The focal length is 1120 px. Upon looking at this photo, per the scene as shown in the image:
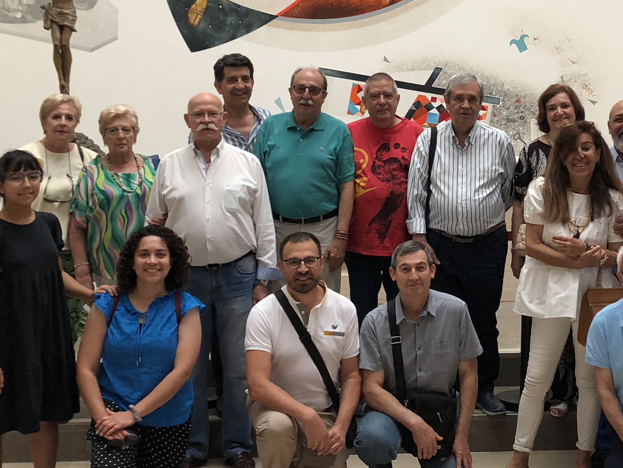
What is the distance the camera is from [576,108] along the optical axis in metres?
5.07

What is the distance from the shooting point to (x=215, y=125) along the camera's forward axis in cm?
511

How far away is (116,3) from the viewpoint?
33.6 feet

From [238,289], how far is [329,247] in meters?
0.50

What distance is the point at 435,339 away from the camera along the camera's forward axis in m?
4.71

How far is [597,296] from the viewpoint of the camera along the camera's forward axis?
15.6ft

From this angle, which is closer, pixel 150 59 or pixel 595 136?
pixel 595 136

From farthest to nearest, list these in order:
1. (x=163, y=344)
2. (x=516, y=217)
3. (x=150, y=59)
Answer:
1. (x=150, y=59)
2. (x=516, y=217)
3. (x=163, y=344)

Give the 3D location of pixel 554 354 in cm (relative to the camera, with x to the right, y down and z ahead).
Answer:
(106, 53, 488)

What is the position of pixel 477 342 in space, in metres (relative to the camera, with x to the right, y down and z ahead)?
(0.70, 0.46, 4.74)

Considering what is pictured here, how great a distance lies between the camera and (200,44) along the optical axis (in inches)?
402

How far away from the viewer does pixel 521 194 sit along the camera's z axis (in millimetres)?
5306

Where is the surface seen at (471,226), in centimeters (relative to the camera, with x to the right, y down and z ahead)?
(74, -3, 516)

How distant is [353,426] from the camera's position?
17.0 ft

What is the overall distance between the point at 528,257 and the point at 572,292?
0.27m

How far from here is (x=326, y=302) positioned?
4.66m

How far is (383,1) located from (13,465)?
5778 mm

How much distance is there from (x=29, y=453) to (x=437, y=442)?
7.06 ft

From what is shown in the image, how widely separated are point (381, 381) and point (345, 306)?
369mm

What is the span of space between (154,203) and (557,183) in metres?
1.81

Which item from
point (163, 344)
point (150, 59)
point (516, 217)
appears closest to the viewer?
point (163, 344)

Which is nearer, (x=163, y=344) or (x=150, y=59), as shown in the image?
(x=163, y=344)
